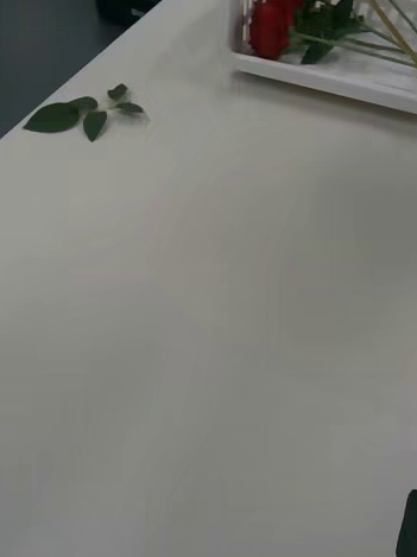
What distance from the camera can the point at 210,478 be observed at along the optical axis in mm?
369

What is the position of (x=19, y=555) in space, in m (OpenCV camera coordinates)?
(-0.136, 0.200, 0.333)

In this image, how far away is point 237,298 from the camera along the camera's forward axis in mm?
469

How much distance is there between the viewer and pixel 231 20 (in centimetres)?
67.0

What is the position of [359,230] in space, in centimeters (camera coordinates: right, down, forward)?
(17.1, -5.4, 53.0)

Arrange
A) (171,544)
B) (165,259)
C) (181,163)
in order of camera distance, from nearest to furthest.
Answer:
(171,544), (165,259), (181,163)

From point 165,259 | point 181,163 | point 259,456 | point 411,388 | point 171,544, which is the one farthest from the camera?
point 181,163

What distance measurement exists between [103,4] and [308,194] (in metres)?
2.169

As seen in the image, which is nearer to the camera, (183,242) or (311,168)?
(183,242)

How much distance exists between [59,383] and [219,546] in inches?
7.37

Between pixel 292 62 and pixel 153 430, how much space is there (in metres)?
0.602

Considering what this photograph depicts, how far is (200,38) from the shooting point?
77.0cm

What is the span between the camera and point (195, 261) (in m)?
0.494

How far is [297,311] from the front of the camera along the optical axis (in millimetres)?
463

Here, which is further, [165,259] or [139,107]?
[139,107]

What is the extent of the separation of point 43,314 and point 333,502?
305 mm

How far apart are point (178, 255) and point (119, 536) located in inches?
10.52

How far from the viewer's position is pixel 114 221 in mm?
523

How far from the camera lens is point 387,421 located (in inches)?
15.82

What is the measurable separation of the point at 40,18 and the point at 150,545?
2607 mm

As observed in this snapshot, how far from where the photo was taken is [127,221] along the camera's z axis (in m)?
0.524

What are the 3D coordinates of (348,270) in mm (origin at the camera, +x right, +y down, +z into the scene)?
(148, -9, 496)

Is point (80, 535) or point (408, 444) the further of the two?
point (408, 444)
